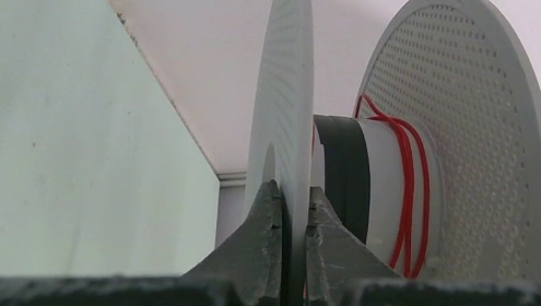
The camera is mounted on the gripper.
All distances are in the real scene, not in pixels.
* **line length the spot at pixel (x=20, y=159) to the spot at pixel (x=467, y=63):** 41.8 cm
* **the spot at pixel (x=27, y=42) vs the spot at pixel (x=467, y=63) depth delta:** 31.2 cm
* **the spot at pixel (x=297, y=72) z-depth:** 11.8 cm
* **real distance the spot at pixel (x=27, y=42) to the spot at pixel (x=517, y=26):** 64.9 cm
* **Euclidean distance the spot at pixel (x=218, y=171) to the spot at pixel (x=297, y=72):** 98.6 cm
